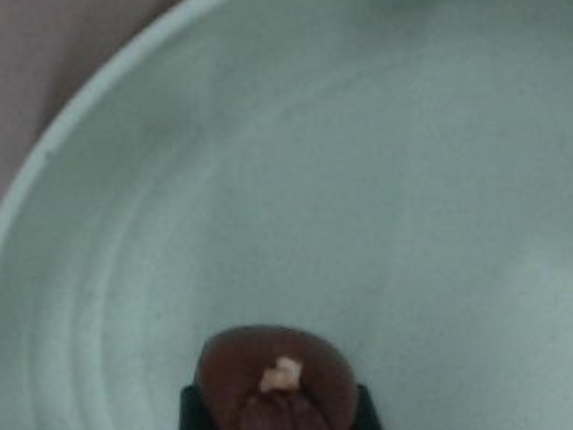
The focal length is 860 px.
What's the camera's distance to pixel <458, 300>? Report lengths in centimeters. Tell me briefly.
Depth: 17.4 centimetres.
How far is pixel <118, 92> from me, looking through this camera? Report lengths in centimeters. Tell me briefly.
Its depth is about 13.1 centimetres.
Any idea how far pixel <359, 23> is from pixel <118, 92>? Report lengths in centimeters. Tell me briefly.
It's about 4.2 centimetres.
From the camera, how far is pixel <394, 253>? Report lengths in centimeters. Tell me briefly.
Approximately 16.9 centimetres.
Pixel <460, 71> is less than 30 centimetres from camera, true? Reply YES or NO.
YES
